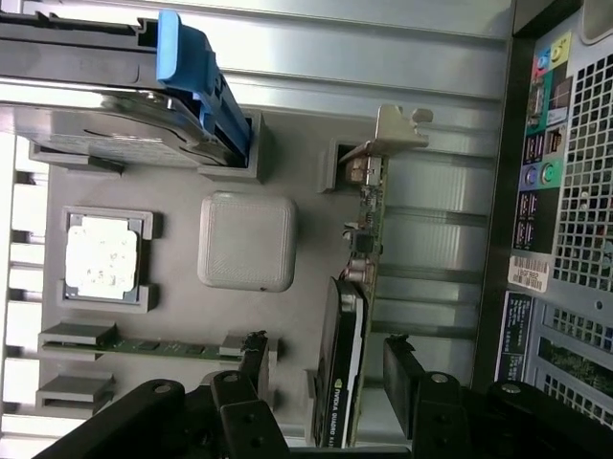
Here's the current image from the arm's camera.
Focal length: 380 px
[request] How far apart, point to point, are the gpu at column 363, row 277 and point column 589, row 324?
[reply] around 13.0 cm
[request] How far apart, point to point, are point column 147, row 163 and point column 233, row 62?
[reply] around 8.8 cm
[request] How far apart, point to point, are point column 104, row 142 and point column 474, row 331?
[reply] around 25.0 cm
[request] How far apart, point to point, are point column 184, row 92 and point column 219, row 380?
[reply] around 8.1 cm
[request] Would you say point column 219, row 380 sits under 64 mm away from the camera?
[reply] no
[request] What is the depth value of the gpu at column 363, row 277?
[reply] around 17.9 cm
